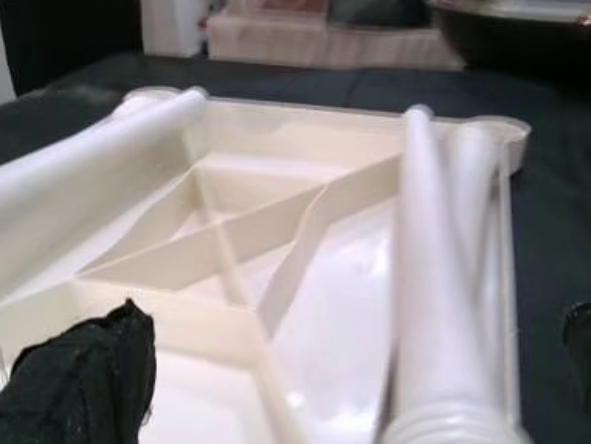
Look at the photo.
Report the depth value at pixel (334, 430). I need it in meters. Pixel (334, 430) sits about 0.26 meters away.
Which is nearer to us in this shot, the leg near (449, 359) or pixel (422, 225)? The leg near (449, 359), I think.
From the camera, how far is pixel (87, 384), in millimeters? It's roughly 77 millimeters from the lens.
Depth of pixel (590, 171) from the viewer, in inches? The depth is 22 inches.
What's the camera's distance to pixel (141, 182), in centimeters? It's 48 centimeters away.
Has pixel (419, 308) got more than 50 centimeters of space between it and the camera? No.
